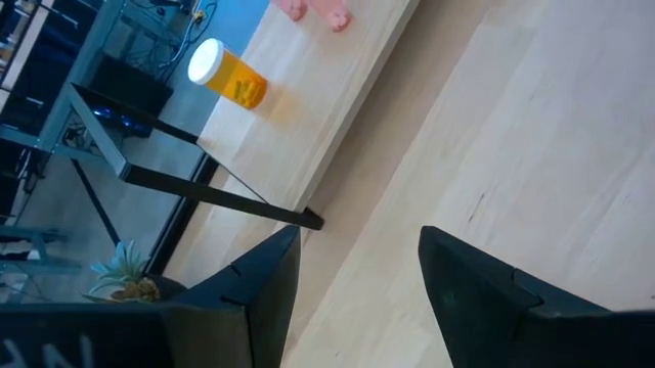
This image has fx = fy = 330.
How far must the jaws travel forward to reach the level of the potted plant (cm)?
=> 19.3
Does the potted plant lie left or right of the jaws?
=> left
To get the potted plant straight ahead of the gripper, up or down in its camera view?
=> down
